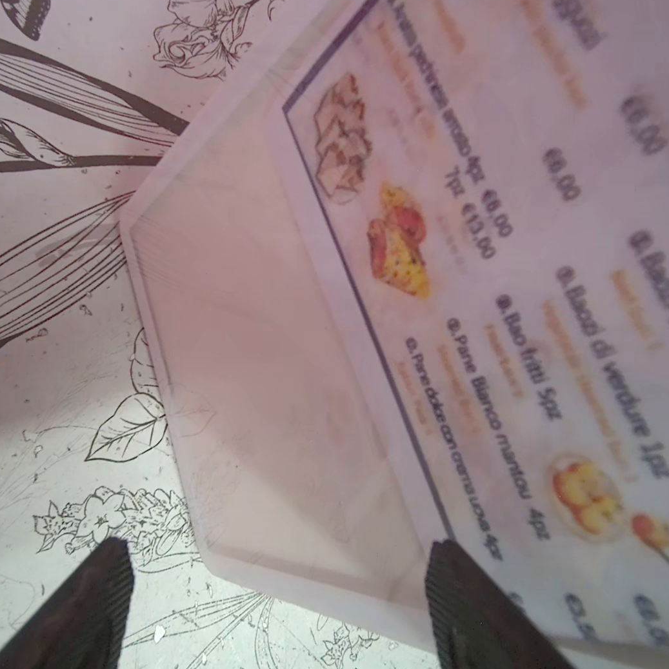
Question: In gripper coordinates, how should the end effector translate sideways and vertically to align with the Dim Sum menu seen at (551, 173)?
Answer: Right: 48 millimetres / up: 74 millimetres.

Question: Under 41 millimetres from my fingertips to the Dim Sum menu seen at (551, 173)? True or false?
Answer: False.

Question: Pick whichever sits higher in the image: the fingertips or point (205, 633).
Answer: The fingertips.

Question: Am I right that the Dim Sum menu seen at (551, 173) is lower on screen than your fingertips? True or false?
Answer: False.

